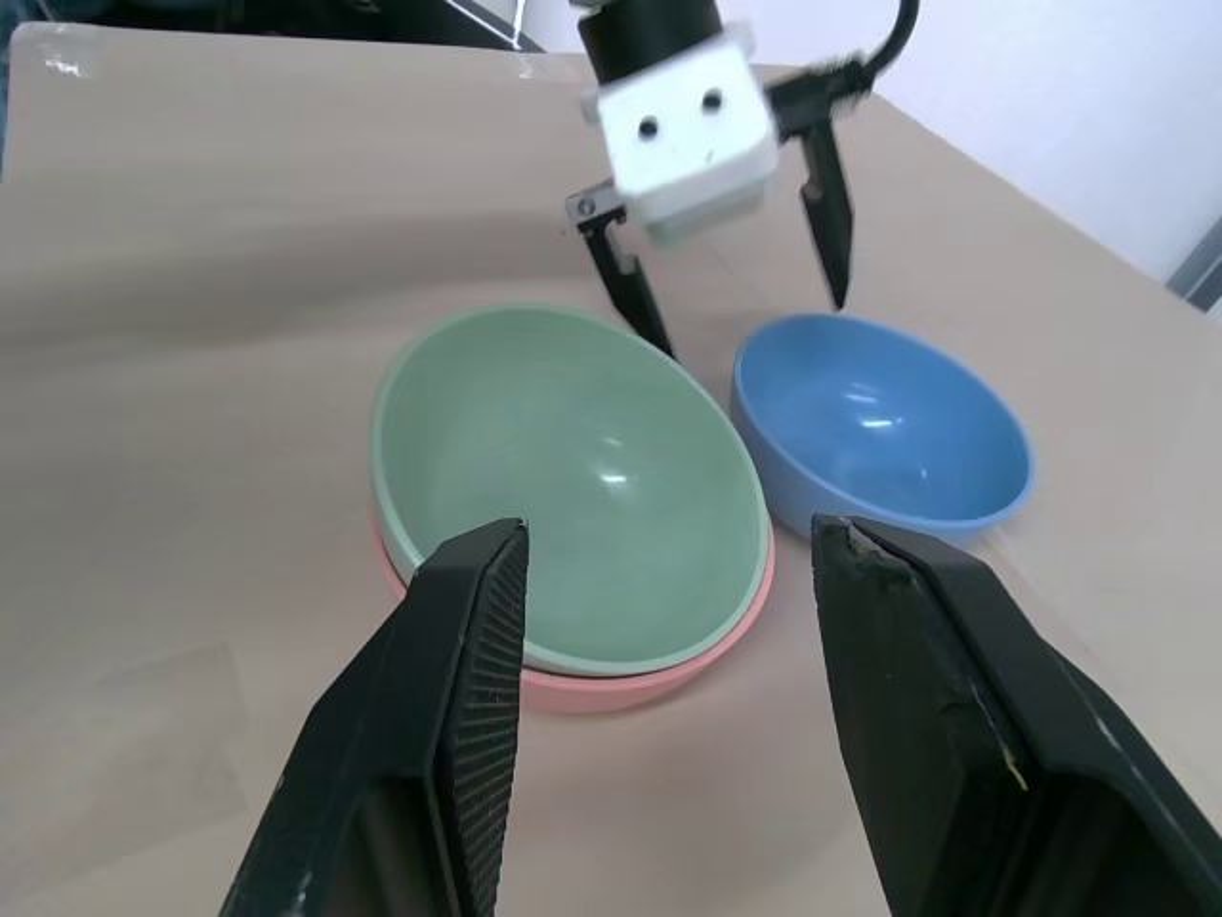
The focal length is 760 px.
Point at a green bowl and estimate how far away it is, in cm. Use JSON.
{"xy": [541, 415], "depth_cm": 28.8}
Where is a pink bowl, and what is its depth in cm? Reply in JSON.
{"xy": [548, 692], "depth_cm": 21.9}
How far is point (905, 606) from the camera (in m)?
0.072
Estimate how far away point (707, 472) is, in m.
0.278
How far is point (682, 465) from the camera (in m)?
0.286
